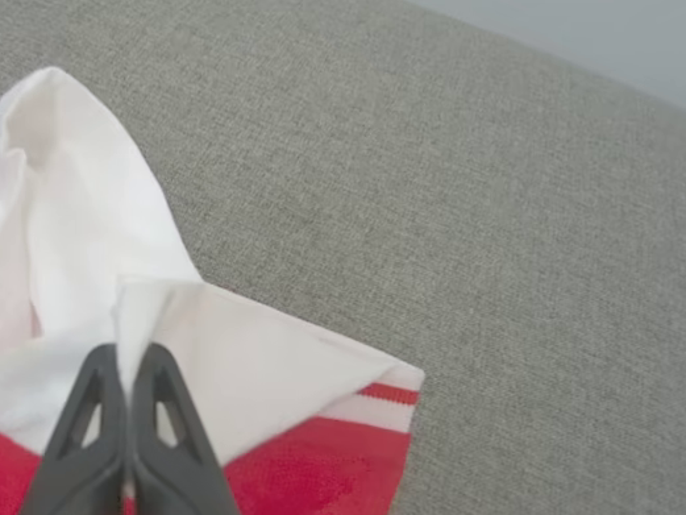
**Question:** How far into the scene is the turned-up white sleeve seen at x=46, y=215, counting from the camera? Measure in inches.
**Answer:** Depth: 4.9 inches.

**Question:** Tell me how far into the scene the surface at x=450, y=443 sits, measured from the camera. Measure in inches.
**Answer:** It's 7.4 inches away.

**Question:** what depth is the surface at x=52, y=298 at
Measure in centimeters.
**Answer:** Around 11.8 centimeters.

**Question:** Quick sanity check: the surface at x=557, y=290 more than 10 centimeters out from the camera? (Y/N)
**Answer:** Y.

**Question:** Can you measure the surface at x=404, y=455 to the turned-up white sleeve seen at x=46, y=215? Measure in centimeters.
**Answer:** Straight line: 11.0 centimeters.

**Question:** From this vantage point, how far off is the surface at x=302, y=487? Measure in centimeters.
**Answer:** The camera is 15.6 centimeters from the surface at x=302, y=487.

